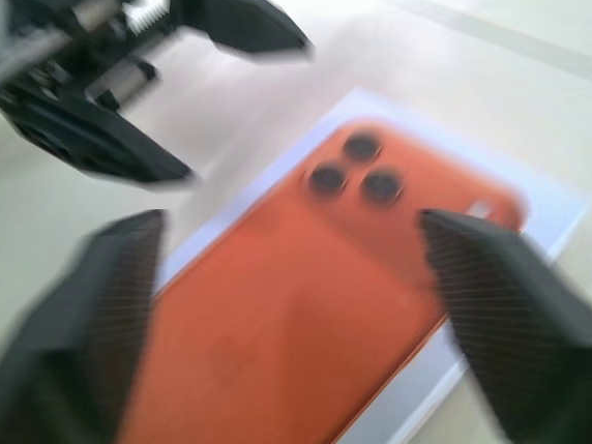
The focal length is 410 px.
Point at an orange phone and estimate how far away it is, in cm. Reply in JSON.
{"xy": [234, 366], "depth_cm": 12.6}
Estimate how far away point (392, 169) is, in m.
0.167
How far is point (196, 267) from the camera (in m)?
0.157
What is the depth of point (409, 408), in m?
0.122
